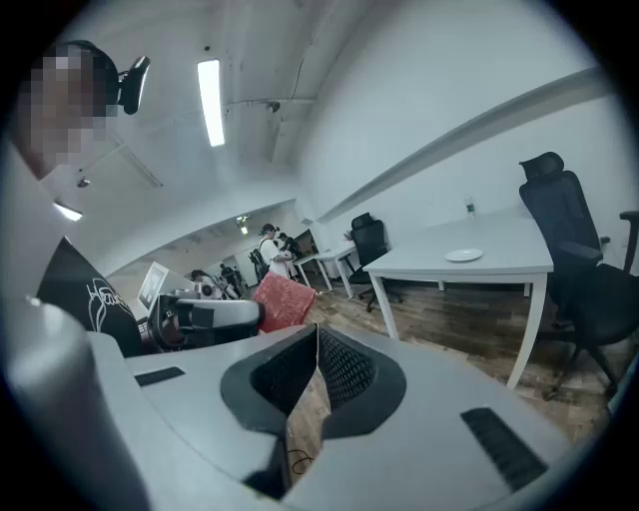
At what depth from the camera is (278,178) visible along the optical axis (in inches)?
118.21

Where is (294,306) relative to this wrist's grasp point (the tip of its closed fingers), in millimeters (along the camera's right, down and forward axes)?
(-19, 1, 42)

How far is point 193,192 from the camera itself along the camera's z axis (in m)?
2.269

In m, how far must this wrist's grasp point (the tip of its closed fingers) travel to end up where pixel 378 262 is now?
1.023

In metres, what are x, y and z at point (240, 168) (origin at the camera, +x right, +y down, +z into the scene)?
(-1.639, -1.766, 2.654)

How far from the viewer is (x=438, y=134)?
2.721 ft

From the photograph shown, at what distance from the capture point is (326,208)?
2.652m

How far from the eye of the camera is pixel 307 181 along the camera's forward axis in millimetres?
2848

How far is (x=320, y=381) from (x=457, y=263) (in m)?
1.285

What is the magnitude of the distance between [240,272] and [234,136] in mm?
4297

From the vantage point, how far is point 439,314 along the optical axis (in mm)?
1141

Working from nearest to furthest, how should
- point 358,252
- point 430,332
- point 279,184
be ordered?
point 430,332 < point 358,252 < point 279,184

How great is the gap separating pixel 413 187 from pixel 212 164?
11.471 feet

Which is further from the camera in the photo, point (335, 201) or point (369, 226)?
point (335, 201)

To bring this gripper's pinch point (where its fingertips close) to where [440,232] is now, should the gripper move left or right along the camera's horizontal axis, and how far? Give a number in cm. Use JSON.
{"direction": "right", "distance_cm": 99.3}

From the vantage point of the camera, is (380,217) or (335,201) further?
(335,201)

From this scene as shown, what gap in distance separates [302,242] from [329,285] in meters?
1.789

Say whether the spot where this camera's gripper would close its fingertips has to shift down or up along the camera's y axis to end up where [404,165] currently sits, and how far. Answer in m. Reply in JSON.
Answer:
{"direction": "up", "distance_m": 0.993}

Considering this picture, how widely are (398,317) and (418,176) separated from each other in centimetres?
147.3

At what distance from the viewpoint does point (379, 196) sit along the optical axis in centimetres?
179.7

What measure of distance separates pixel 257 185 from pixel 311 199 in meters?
1.154

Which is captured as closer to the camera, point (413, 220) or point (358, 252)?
point (413, 220)

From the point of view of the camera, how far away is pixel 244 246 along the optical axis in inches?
204.63

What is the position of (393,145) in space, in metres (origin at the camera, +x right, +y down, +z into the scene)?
(0.728, -1.070, 1.209)

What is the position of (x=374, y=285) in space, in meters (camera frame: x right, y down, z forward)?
(0.402, 0.235, 1.054)

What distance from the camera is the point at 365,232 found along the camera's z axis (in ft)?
6.686

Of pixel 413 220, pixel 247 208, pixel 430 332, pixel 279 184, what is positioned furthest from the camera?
pixel 279 184
